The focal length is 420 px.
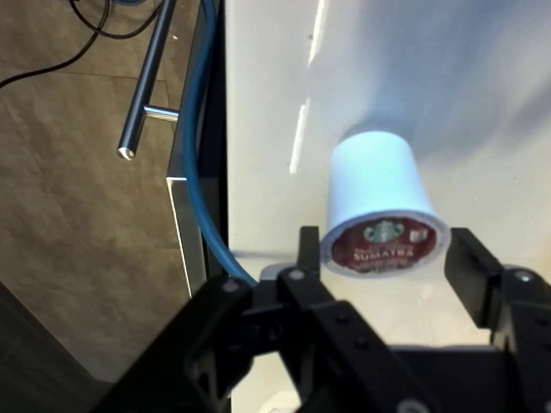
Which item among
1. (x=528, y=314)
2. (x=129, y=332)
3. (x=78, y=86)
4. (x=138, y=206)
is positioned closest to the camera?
(x=528, y=314)

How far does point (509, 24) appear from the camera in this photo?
13.9 cm

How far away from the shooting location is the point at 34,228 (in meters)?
1.81

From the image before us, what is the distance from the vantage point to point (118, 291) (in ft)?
7.59

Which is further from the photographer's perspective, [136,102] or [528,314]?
[136,102]

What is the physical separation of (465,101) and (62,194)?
5.582ft

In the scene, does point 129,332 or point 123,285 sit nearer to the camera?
point 123,285

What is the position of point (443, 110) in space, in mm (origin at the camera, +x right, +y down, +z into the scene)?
(70, -40, 170)

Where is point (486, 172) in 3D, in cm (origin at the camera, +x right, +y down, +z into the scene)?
(10.5, -1.7, 20.2)

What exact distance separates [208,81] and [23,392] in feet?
14.49

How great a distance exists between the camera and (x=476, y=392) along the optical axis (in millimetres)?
80

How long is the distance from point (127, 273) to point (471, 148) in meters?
2.16

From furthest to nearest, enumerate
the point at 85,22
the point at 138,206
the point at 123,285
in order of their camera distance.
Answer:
the point at 123,285 > the point at 138,206 > the point at 85,22

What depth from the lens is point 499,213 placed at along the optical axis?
231 mm

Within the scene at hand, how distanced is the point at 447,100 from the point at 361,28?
51 millimetres

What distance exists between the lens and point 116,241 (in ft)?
6.24

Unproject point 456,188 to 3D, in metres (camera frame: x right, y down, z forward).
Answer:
(0.094, -0.009, 0.212)

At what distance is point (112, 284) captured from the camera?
2247 mm

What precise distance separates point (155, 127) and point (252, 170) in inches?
48.83

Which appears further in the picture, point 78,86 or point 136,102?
point 78,86

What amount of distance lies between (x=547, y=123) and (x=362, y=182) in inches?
3.76

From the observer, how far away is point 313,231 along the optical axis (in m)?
0.15

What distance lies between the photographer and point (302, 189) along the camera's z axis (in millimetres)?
210
